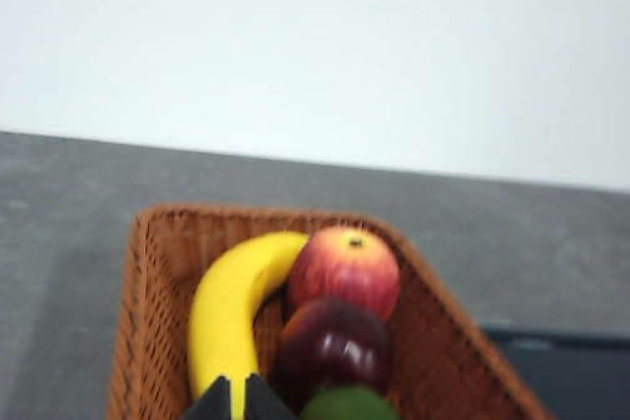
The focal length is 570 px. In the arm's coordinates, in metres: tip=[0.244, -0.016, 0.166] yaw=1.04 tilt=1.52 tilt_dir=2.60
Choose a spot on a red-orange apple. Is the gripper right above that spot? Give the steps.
Red-orange apple: at (343, 270)
Going straight down, the gripper lands: below the image
Gap right in the image ≈ 0.068 m
Gap up in the image ≈ 0.206 m
Image right, in the arm's axes = (cos(yaw), sin(yaw)) = (cos(1.04), sin(1.04)) = (0.506, 0.862)
Image up, in the arm's axes = (-sin(yaw), cos(yaw)) = (-0.862, 0.506)
Move = gap right * image right + gap up * image up = 0.068 * (0.506, 0.862) + 0.206 * (-0.862, 0.506) = (-0.143, 0.163) m
Target = tip + move = (0.244, -0.016) + (-0.143, 0.163) = (0.101, 0.147) m
Length of the move = sqrt((-0.143)^2 + 0.163^2) = 0.217 m
Lined up (within 0.02 m)? 0.217 >= 0.02, so no
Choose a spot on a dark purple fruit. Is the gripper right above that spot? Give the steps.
Dark purple fruit: at (333, 345)
Going straight down, the gripper lands: below the image
Gap right in the image ≈ 0.056 m
Gap up in the image ≈ 0.146 m
Image right, in the arm's axes = (cos(yaw), sin(yaw)) = (cos(1.04), sin(1.04)) = (0.506, 0.862)
Image up, in the arm's axes = (-sin(yaw), cos(yaw)) = (-0.862, 0.506)
Move = gap right * image right + gap up * image up = 0.056 * (0.506, 0.862) + 0.146 * (-0.862, 0.506) = (-0.098, 0.122) m
Target = tip + move = (0.244, -0.016) + (-0.098, 0.122) = (0.146, 0.106) m
Length of the move = sqrt((-0.098)^2 + 0.122^2) = 0.156 m
Lined up (within 0.02 m)? 0.156 >= 0.02, so no
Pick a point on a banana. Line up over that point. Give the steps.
Banana: at (227, 309)
Going straight down, the gripper lands: below the image
Gap right in the image ≈ 0.001 m
Gap up in the image ≈ 0.182 m
Image right, in the arm's axes = (cos(yaw), sin(yaw)) = (cos(1.04), sin(1.04)) = (0.506, 0.862)
Image up, in the arm's axes = (-sin(yaw), cos(yaw)) = (-0.862, 0.506)
Move = gap right * image right + gap up * image up = 0.001 * (0.506, 0.862) + 0.182 * (-0.862, 0.506) = (-0.156, 0.093) m
Target = tip + move = (0.244, -0.016) + (-0.156, 0.093) = (0.088, 0.077) m
Length of the move = sqrt((-0.156)^2 + 0.093^2) = 0.182 m
Lined up before moving (within 0.02 m)? 0.182 >= 0.02, so no
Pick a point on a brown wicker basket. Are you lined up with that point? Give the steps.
Brown wicker basket: at (148, 329)
Going straight down, the gripper lands: below the image
Gap right in the image ≈ -0.038 m
Gap up in the image ≈ 0.144 m
Image right, in the arm's axes = (cos(yaw), sin(yaw)) = (cos(1.04), sin(1.04)) = (0.506, 0.862)
Image up, in the arm's axes = (-sin(yaw), cos(yaw)) = (-0.862, 0.506)
Move = gap right * image right + gap up * image up = -0.038 * (0.506, 0.862) + 0.144 * (-0.862, 0.506) = (-0.143, 0.040) m
Target = tip + move = (0.244, -0.016) + (-0.143, 0.040) = (0.101, 0.024) m
Length of the move = sqrt((-0.143)^2 + 0.040^2) = 0.148 m
Lined up (within 0.02 m)? 0.148 >= 0.02, so no
